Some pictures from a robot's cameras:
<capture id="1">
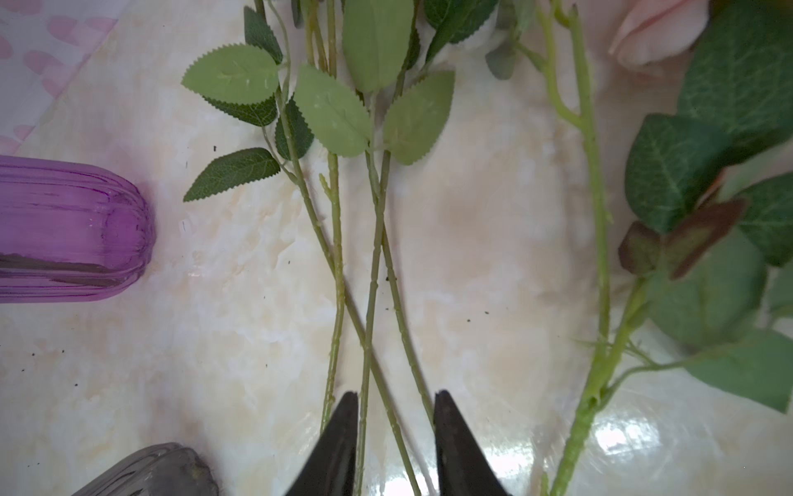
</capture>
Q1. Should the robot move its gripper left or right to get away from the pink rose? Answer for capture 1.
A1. left

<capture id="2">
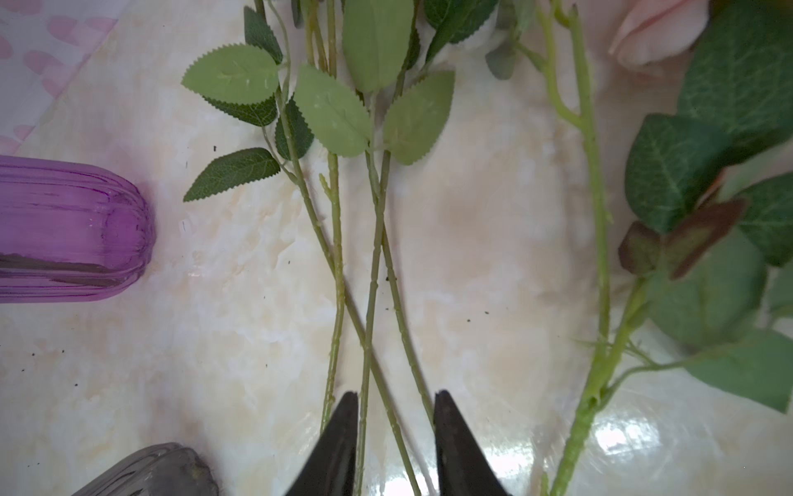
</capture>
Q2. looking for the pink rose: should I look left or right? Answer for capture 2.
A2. right

